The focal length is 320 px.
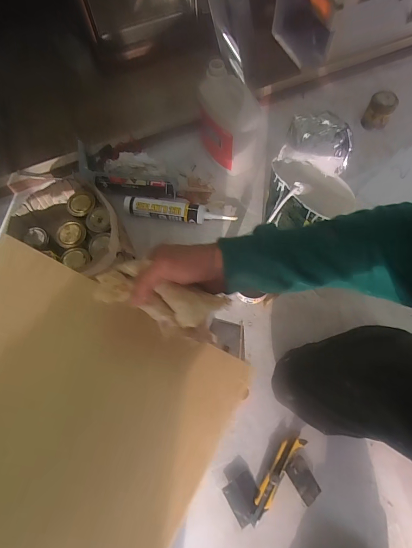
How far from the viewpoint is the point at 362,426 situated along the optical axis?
545 mm

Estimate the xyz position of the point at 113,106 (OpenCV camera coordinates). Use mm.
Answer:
(-503, -912, 1769)

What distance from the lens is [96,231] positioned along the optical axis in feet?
2.630

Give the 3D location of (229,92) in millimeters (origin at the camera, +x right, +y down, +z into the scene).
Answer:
(54, -426, 767)

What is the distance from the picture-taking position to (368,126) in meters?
1.020

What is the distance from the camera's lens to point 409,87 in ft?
3.598

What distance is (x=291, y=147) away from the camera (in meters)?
0.682

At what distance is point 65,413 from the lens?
1.513 feet

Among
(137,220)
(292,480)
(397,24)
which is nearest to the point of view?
(292,480)

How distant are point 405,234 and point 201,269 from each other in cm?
20.7

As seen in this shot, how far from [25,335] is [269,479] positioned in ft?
1.746

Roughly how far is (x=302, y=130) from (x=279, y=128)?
1.242ft

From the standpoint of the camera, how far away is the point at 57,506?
1.299 ft

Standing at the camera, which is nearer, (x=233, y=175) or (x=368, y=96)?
(x=233, y=175)

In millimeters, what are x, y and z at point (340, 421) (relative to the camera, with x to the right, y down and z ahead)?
(235, 259, 568)

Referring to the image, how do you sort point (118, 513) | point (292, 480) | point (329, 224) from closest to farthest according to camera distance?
point (329, 224), point (118, 513), point (292, 480)

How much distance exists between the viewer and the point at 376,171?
0.980 m

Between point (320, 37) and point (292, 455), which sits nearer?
point (292, 455)

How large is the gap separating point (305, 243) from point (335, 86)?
99.9cm

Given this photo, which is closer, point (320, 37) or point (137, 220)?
point (137, 220)

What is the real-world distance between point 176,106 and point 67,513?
1837 millimetres

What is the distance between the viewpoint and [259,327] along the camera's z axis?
0.783 m

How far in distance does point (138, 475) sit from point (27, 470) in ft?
0.462
